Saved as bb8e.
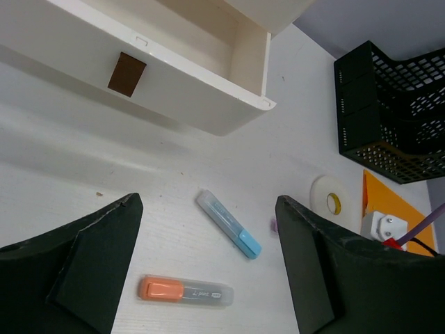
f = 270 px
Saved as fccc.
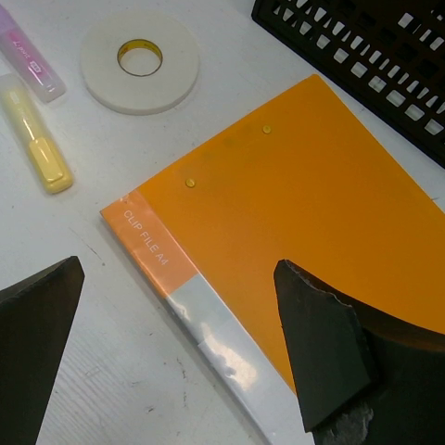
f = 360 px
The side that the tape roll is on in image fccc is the left.
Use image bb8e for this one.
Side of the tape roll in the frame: right.
